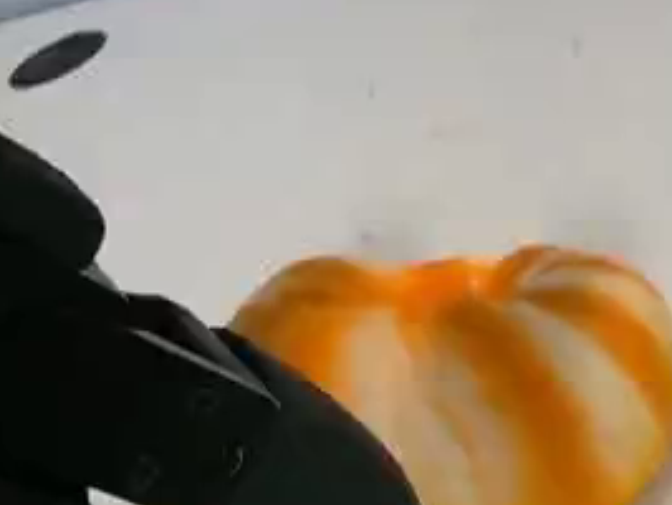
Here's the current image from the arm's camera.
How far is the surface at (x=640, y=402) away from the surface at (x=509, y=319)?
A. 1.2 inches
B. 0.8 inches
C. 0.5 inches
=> A
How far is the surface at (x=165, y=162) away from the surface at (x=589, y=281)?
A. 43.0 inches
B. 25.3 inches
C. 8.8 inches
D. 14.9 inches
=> C
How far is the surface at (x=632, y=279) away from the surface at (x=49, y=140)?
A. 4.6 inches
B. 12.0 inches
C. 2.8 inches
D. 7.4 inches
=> B
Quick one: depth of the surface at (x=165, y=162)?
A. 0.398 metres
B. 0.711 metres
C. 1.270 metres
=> A
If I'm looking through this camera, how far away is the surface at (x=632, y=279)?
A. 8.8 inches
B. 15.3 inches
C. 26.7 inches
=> A
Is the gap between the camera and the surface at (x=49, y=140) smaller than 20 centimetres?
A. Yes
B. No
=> B
